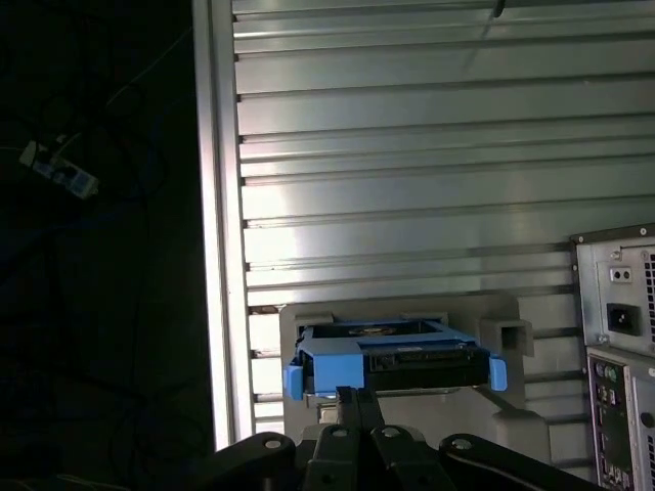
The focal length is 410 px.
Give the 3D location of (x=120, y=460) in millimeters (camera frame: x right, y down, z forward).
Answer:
(-610, 619, 1179)

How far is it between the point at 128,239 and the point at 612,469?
1.220 meters

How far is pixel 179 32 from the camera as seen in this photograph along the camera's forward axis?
4.089ft

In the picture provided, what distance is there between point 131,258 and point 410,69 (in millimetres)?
1067

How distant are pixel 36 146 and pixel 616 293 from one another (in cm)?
144.1

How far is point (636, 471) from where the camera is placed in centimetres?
30.8

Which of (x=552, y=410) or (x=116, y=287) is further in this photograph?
(x=116, y=287)

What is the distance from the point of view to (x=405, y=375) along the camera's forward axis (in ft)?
0.709

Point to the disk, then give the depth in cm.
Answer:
(395, 360), 21.7 cm

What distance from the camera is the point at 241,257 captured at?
37.4 cm

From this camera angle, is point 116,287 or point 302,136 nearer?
point 302,136

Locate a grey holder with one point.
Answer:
[512, 337]

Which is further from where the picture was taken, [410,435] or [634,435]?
[634,435]

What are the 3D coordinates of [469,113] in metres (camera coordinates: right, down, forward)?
(0.135, -0.131, 0.384)

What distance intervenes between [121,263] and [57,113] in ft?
1.632

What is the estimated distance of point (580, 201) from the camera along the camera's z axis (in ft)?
1.248

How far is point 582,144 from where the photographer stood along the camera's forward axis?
15.08 inches

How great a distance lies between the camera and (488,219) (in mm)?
378

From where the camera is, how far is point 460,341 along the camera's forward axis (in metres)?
0.241
